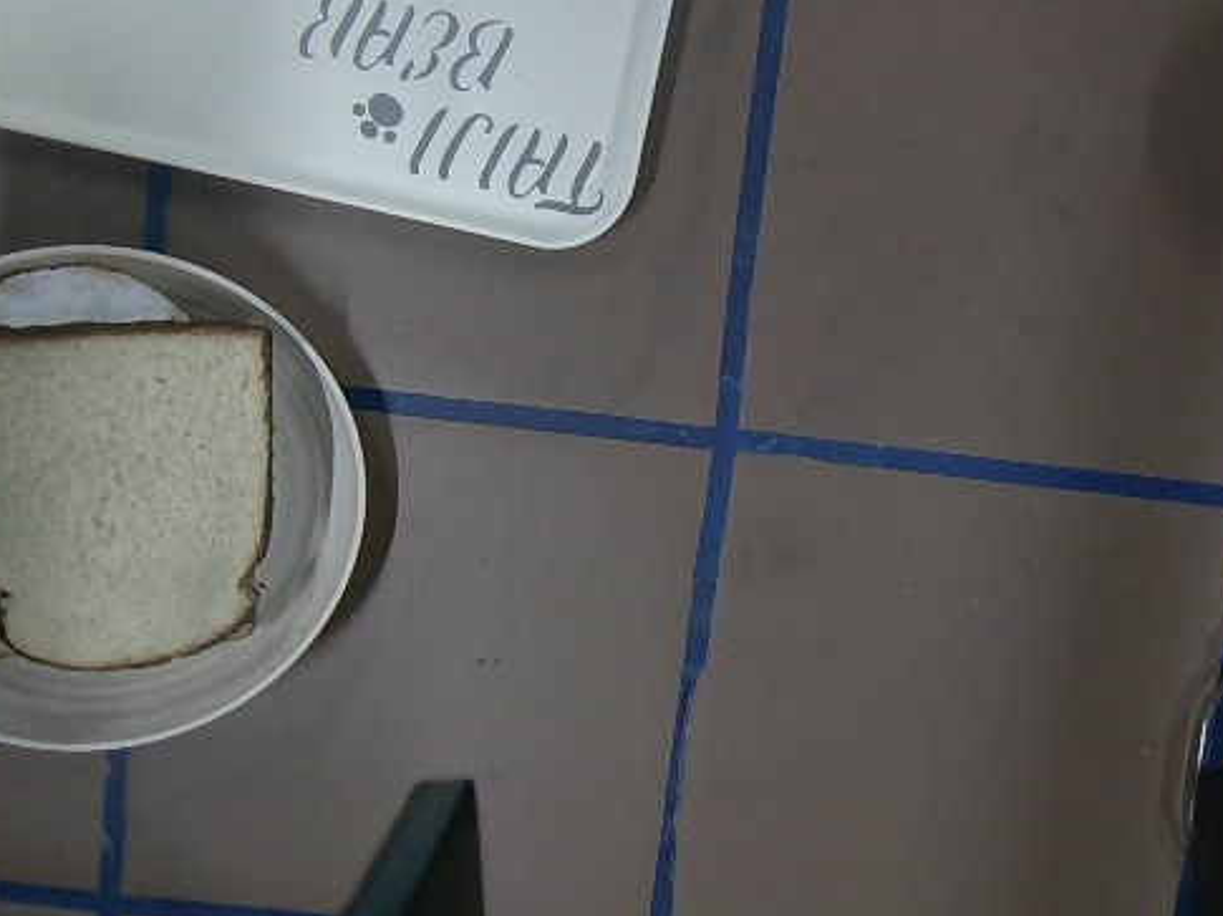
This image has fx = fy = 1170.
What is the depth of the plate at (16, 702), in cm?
49.3
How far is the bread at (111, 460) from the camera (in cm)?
48.4
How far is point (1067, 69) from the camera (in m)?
0.49
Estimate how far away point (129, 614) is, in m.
0.48
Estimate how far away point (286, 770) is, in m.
0.52
